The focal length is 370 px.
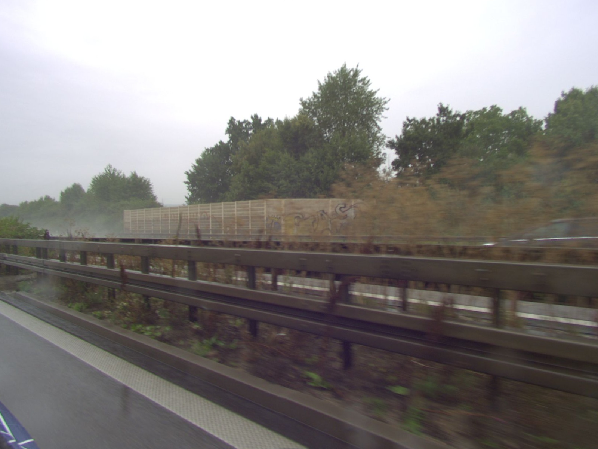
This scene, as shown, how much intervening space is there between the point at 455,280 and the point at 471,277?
0.12 meters

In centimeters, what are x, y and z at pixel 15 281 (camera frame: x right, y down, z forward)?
(-886, 173, 1144)

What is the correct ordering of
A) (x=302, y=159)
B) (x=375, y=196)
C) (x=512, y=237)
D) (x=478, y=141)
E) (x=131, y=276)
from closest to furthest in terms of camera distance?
(x=512, y=237), (x=131, y=276), (x=375, y=196), (x=302, y=159), (x=478, y=141)

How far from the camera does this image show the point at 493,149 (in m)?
39.6

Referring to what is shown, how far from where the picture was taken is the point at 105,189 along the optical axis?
76148 mm

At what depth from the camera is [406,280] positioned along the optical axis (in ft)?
9.91

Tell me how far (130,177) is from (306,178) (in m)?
52.1

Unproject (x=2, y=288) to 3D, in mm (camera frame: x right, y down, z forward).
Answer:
(-8198, 1719, 10122)

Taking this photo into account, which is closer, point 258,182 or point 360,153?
point 360,153

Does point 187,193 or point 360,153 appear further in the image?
point 187,193

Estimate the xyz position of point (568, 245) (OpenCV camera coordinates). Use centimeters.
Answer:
(220, 17, 309)

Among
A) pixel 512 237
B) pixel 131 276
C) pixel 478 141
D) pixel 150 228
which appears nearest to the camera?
pixel 512 237

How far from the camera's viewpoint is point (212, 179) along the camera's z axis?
58261 millimetres

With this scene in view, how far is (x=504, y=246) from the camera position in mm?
4064

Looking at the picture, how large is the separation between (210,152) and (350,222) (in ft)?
130

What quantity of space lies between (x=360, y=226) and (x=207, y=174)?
35.5 m

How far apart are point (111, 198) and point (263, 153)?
155 feet

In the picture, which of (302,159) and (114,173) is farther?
(114,173)

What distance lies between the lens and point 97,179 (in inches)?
3010

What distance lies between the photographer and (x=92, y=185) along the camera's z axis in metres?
77.3

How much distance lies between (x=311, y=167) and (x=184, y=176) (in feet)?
102

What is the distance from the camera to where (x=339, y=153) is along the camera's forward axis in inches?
1325

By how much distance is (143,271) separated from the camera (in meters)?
9.24
